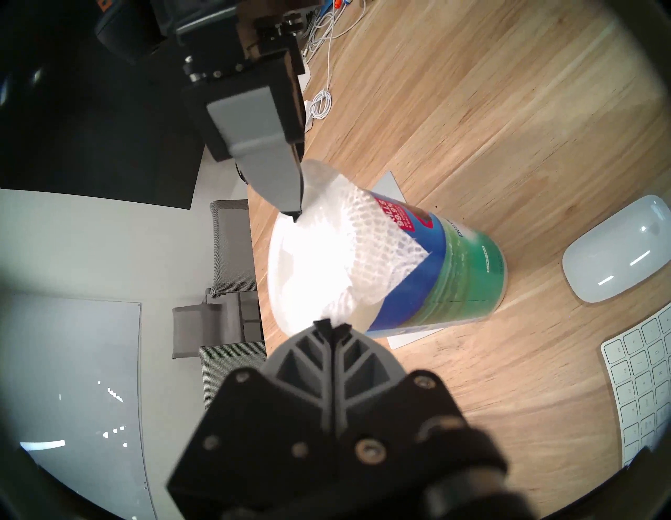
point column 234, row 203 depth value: 1097 mm.
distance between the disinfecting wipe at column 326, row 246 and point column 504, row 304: 217 mm.
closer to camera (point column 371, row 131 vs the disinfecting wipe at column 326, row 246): The disinfecting wipe at column 326, row 246.
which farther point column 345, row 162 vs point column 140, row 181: Point column 140, row 181.
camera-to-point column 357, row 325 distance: 135 mm.
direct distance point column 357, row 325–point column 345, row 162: 428 mm.
